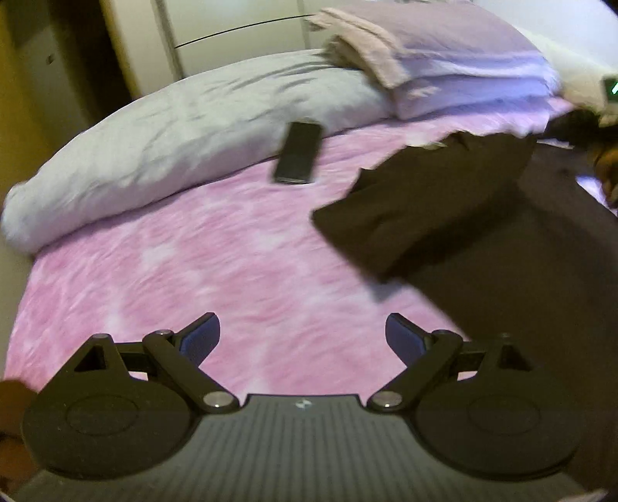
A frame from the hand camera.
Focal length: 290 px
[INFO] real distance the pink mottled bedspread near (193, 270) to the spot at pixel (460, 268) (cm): 39
